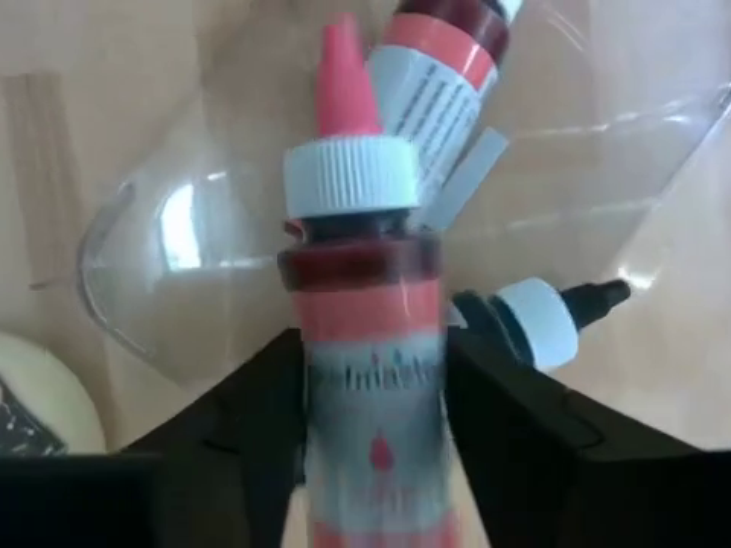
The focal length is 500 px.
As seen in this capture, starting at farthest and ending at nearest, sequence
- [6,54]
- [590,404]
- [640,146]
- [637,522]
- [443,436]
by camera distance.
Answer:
[640,146] → [6,54] → [443,436] → [590,404] → [637,522]

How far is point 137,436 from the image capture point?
160 mm

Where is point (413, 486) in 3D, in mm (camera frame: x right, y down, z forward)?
(8, 38, 89)

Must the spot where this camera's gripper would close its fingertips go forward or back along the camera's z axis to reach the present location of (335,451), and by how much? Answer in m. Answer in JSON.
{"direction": "back", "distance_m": 0.020}

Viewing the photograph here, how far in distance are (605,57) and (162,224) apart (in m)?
0.161

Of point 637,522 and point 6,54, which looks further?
point 6,54

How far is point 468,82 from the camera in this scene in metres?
0.130

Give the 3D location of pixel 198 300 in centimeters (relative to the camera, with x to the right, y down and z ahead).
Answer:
(-5.5, 0.9, 16.0)

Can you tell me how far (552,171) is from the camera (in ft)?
0.569

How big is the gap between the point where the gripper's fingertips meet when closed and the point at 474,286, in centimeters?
7.2

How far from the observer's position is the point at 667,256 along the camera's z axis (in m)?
0.182

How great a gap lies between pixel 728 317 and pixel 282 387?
0.181 m

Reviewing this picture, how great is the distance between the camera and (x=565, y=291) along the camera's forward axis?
0.154 meters

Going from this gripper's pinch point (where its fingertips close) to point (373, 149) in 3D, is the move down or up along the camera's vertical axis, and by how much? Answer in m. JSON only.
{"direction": "up", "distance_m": 0.040}

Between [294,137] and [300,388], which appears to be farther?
[294,137]

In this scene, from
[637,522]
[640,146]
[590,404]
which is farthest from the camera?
[640,146]

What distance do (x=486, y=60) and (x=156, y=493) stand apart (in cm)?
13.0

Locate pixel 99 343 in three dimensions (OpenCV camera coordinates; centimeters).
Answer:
(-8.7, 2.3, 15.7)

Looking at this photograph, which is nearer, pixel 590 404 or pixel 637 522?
pixel 637 522

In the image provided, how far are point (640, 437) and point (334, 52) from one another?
0.086 m

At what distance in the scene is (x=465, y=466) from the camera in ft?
0.304

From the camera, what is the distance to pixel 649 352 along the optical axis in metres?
0.183

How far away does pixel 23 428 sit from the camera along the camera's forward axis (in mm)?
129

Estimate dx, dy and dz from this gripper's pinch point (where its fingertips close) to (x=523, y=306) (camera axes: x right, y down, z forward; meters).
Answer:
(0.039, -0.009, 0.029)

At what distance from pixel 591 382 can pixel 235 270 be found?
13.1 centimetres

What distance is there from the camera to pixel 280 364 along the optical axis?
8.4 centimetres

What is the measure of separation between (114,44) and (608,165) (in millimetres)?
170
